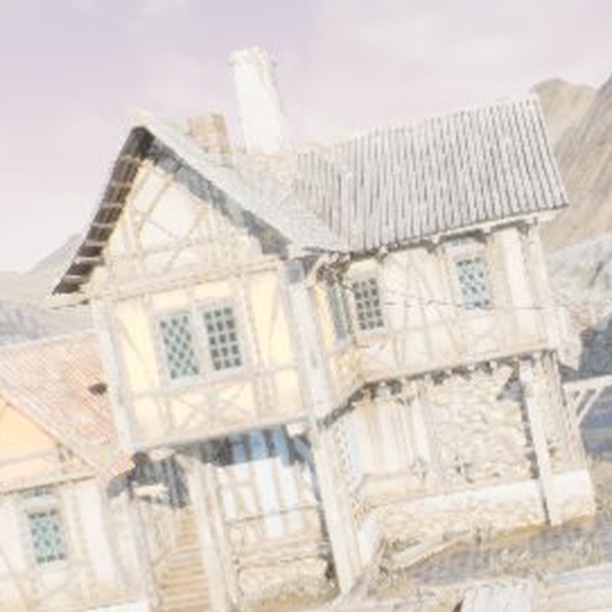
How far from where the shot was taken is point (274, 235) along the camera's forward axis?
13.9 metres

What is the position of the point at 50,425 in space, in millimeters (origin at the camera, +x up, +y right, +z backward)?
(-2394, -5020, -16509)

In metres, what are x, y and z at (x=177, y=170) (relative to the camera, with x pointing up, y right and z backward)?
(2.59, -2.30, -14.28)

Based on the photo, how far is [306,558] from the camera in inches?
647

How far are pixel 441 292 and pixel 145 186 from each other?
21.4 feet

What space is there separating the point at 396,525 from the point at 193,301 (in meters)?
7.30

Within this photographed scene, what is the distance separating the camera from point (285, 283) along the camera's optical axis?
45.5ft

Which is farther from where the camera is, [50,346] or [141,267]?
[50,346]

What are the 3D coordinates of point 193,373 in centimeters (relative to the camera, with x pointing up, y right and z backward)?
(-124, -200, -1456)

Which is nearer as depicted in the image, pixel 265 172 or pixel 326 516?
pixel 326 516

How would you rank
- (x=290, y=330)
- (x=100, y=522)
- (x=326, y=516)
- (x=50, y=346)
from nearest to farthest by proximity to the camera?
(x=290, y=330) → (x=326, y=516) → (x=100, y=522) → (x=50, y=346)

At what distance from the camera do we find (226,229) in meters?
14.1

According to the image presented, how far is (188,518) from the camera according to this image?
63.3 ft

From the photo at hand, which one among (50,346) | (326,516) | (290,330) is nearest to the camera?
(290,330)

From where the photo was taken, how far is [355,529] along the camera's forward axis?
1614cm

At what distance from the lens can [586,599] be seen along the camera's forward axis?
12.6m

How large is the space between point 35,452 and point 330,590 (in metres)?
7.19

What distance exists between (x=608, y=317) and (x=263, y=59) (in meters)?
20.8

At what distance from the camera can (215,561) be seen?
626 inches

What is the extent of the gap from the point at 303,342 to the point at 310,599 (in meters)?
5.77

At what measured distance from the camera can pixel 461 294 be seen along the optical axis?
631 inches

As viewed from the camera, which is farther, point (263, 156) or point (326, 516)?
point (263, 156)

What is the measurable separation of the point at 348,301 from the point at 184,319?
3.92m
